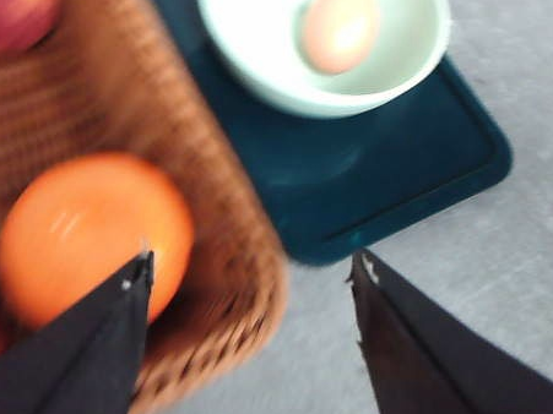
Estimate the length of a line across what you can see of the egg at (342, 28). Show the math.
Actual size ≈ 4.7 cm
Opposite edges: (304, 16), (374, 39)
Size in pixels = sqrt((374 - 304)^2 + (39 - 16)^2) = 74 px
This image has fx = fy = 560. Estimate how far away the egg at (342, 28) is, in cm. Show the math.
Depth = focal length * actual size / size in pixels = 560 * 4.7 / 74 = 35.6 cm
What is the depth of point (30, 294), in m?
0.212
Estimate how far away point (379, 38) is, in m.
0.350
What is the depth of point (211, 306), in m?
0.244
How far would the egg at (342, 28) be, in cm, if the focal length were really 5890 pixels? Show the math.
Depth = focal length * actual size / size in pixels = 5890 * 4.7 / 74 = 374.1 cm
